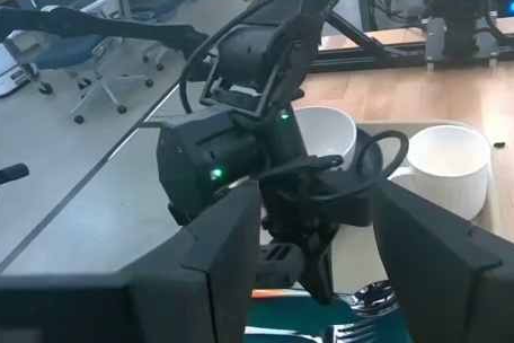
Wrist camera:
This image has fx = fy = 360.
Say how far the tool tip is from the white mug at <444, 175>. [centimeters] No need to be exact. Tell me briefly.
approx 31 centimeters
